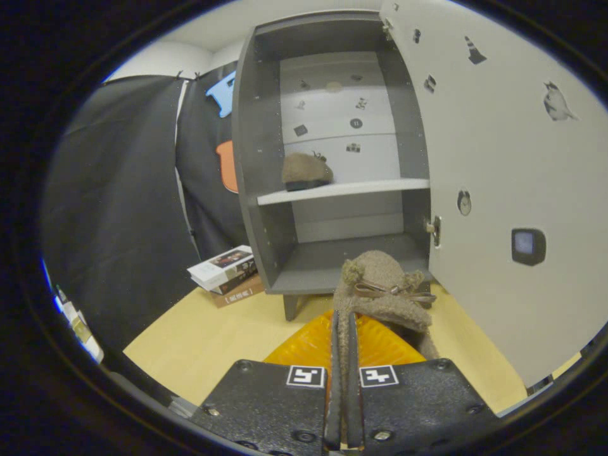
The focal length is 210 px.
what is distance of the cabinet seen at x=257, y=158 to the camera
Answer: About 15.8 in
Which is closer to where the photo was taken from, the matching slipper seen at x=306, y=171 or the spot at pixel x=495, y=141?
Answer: The spot at pixel x=495, y=141
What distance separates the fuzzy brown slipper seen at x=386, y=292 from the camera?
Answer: About 5.7 in
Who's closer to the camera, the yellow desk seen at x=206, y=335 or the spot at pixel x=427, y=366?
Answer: The spot at pixel x=427, y=366
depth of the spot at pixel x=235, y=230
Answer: About 35.9 in
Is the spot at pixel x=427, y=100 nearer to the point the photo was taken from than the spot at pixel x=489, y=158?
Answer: No
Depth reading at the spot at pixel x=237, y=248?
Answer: About 27.6 in
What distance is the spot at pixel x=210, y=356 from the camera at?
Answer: About 13.4 in
